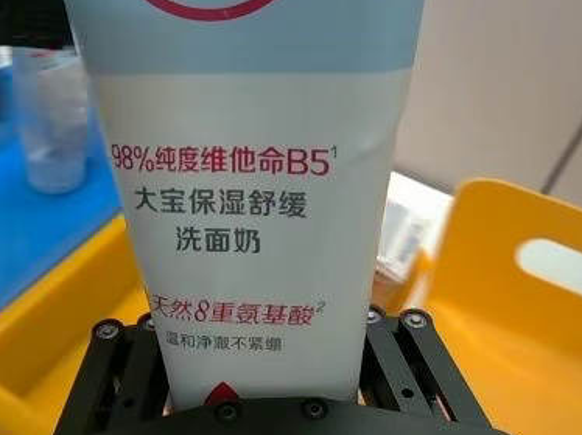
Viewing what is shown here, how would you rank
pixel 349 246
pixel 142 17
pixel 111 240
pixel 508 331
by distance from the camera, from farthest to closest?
1. pixel 508 331
2. pixel 111 240
3. pixel 349 246
4. pixel 142 17

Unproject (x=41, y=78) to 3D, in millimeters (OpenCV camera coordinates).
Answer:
(-157, -88, 370)

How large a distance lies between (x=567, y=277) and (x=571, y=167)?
96 mm

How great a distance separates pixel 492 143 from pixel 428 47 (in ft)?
0.330

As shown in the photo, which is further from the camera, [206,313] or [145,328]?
[145,328]

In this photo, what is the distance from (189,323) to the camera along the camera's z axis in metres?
0.120

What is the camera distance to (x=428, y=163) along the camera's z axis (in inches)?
22.70

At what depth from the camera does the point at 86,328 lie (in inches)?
14.27

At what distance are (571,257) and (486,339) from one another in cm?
17.5

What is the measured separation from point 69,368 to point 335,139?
30.8cm

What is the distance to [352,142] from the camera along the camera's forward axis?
0.097 m

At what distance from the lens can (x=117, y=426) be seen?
0.413 ft

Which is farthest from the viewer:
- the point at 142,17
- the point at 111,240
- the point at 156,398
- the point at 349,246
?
the point at 111,240

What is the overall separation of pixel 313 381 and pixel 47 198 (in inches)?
15.21

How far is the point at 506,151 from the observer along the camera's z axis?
53.6cm

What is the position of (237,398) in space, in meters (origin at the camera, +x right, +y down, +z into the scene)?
(-0.012, 0.039, 0.132)

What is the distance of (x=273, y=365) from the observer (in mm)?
125

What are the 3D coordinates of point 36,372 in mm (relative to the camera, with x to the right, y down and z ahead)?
(-142, 86, 331)

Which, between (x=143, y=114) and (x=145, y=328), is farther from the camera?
(x=145, y=328)

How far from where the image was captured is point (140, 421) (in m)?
0.129

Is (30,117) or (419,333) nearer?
(419,333)

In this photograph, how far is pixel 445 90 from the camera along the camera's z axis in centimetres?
52.6
